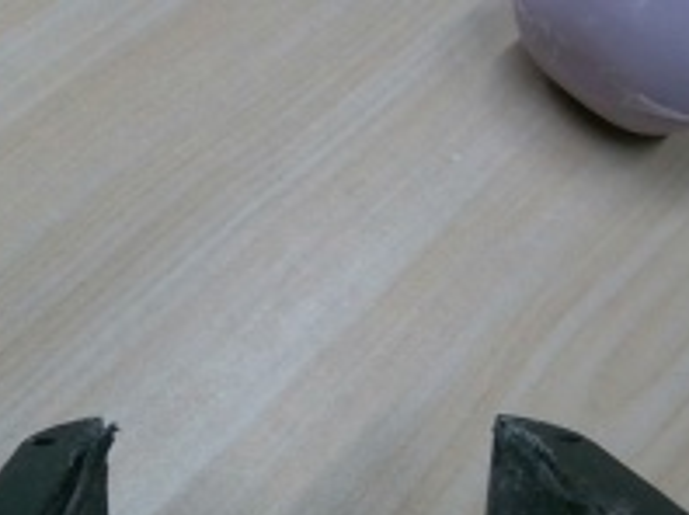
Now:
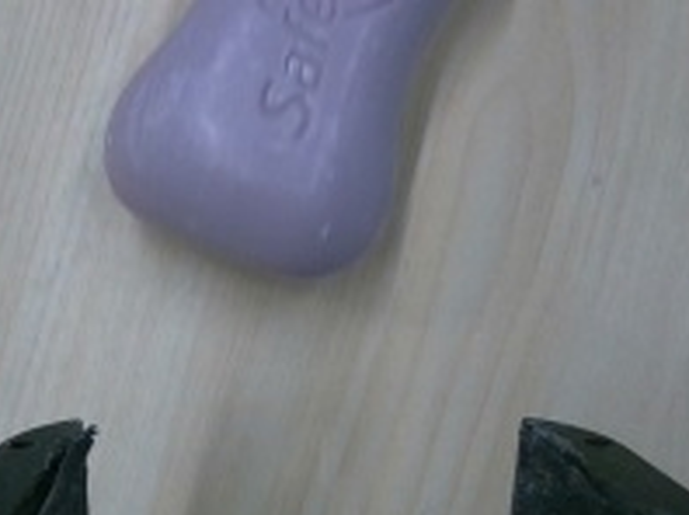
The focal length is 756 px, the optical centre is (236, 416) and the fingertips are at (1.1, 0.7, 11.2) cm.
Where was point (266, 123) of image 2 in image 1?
out of view
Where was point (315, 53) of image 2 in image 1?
out of view
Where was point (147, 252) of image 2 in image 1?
[495, 87]
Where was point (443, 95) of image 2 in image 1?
out of view
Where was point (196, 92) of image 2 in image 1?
out of view
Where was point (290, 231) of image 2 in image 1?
[679, 34]
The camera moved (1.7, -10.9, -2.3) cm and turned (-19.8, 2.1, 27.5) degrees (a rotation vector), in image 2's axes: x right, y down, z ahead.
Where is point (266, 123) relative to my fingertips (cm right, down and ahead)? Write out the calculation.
In image 1: out of view, so can't triangulate
Depth by eye ≈ 12.3 cm
Right of the camera = (x - centre x) · depth / focal length = (266 - 236) · 12.3 / 756 = 0.5 cm
Down from the camera = (y - centre y) · depth / focal length = (123 - 416) · 12.3 / 756 = -4.8 cm
From the fingertips = (right, down, depth) - fingertips = (0.5, -4.8, 12.3) - (1.1, 0.7, 11.2) = (-0.6, -5.5, 1.1) cm
Between the fingers? no
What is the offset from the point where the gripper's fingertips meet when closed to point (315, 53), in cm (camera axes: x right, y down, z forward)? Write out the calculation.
In image 1: out of view, so can't triangulate
Depth by eye ≈ 12.4 cm
Right of the camera = (x - centre x) · depth / focal length = (315 - 236) · 12.4 / 756 = 1.3 cm
Down from the camera = (y - centre y) · depth / focal length = (53 - 416) · 12.4 / 756 = -6.0 cm
From the fingertips = (right, down, depth) - fingertips = (1.3, -6.0, 12.4) - (1.1, 0.7, 11.2) = (0.2, -6.7, 1.2) cm
Between the fingers? no
